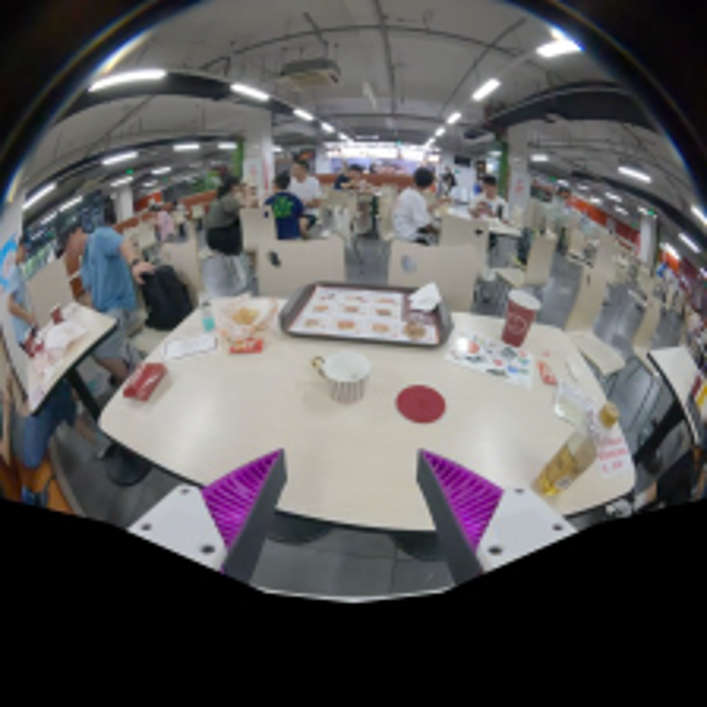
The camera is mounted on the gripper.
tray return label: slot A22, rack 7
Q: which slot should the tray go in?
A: the tray should go in slot A22.
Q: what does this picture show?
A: a gripper reaching toward a table in a busy food court, with a tray, cups, a bottle and some food packaging on it.
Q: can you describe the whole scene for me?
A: it's a large indoor dining area with pale tables and chairs, and people sitting around in the background. the nearest table has a tray, a mug, a paper cup, a bottle and some packets on it. bright strip lights hang from the ceiling, and two gripper fingers poke in from the bottom.
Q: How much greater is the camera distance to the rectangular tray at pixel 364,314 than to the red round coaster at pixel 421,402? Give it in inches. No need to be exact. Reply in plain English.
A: 10 inches more distance.
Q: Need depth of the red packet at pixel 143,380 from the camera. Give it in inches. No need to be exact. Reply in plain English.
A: 19 inches or so.
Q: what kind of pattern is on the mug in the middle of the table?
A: vertical stripes
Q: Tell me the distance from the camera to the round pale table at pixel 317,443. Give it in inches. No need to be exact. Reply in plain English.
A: I'd say 17 inches.
